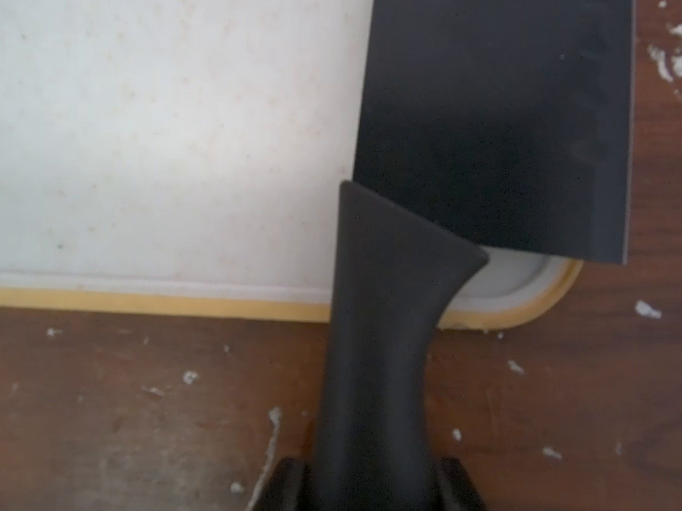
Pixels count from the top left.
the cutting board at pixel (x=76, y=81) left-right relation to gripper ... left
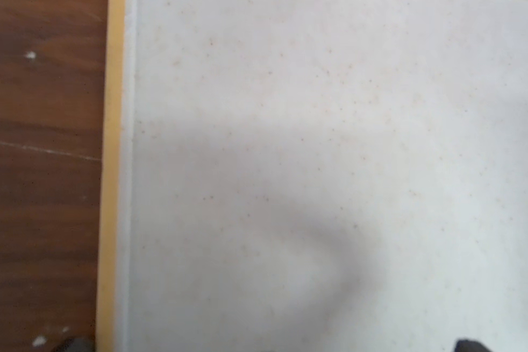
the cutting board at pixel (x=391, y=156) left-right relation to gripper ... right
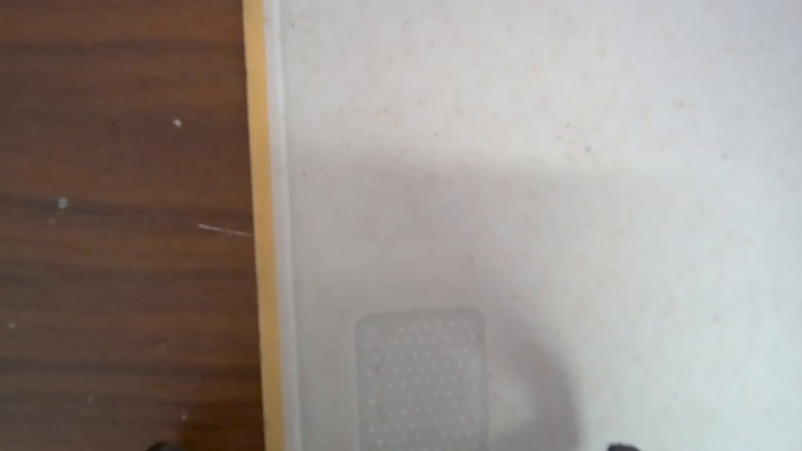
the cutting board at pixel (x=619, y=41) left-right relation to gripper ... right
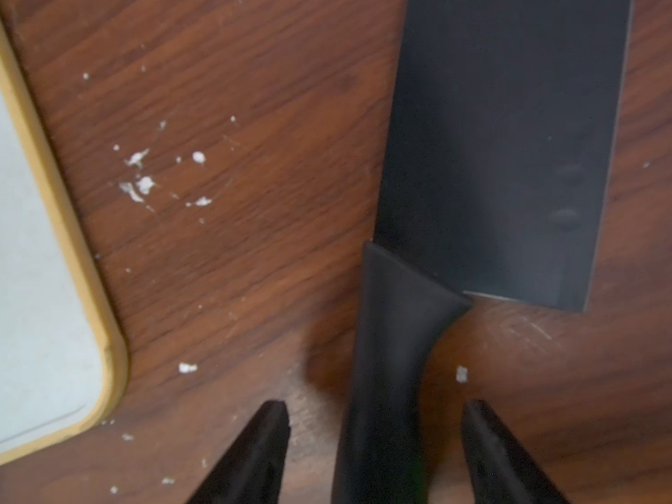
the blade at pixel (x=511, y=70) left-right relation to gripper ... right
